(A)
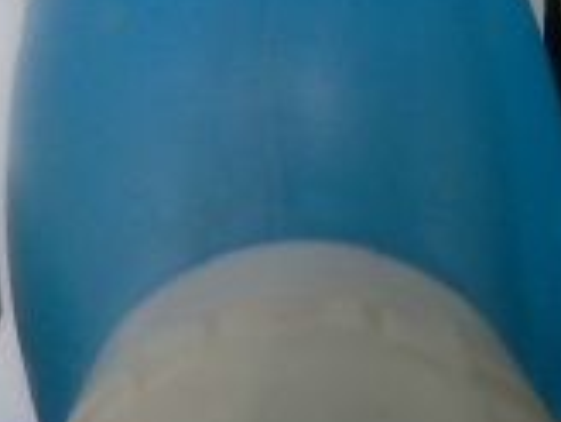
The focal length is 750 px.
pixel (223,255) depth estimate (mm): 67
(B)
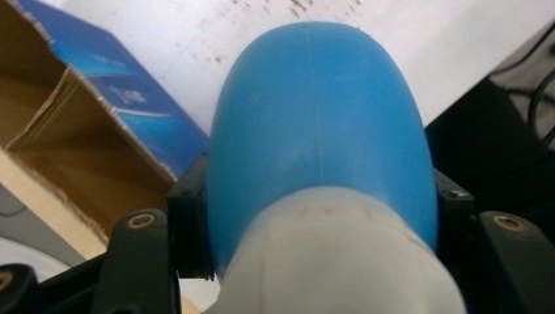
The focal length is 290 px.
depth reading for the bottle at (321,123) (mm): 79
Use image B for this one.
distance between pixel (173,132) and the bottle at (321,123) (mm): 263
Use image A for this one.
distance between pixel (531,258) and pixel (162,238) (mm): 35
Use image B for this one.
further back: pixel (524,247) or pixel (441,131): pixel (441,131)
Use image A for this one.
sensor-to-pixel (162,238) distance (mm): 68
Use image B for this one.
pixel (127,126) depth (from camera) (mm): 238
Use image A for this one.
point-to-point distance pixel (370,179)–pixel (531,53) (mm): 23
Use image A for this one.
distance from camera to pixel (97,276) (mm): 70
